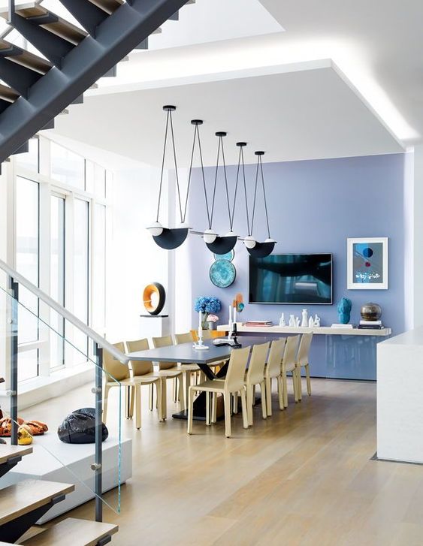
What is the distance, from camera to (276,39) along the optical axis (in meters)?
5.73

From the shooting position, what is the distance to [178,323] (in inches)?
457

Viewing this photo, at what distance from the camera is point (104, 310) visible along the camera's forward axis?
11914 mm

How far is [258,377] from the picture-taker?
24.4 feet

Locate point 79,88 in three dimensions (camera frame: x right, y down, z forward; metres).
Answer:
(-0.78, -1.09, 4.10)

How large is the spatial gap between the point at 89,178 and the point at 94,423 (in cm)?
761

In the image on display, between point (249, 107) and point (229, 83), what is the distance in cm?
83

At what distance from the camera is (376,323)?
977cm

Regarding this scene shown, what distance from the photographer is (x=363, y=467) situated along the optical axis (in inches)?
218

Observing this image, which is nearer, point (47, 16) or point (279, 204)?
point (47, 16)

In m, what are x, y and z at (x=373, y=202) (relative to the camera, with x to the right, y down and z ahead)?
(2.36, -1.03, 10.16)

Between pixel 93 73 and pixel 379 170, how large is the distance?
6.84 meters

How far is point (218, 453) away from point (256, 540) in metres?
2.03

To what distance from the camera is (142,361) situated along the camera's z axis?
308 inches

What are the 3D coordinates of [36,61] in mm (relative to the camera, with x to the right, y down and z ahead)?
(-1002, -1208, 3994)

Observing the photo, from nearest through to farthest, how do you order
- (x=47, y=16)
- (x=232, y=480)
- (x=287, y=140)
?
(x=47, y=16) → (x=232, y=480) → (x=287, y=140)

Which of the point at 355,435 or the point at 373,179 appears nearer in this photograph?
the point at 355,435

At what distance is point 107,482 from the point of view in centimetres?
435

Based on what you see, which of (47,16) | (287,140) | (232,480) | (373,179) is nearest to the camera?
(47,16)

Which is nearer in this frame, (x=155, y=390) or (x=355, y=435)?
(x=355, y=435)

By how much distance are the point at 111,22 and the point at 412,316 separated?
277 inches

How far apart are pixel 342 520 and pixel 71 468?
1728 mm

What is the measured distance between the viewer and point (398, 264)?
9953 mm
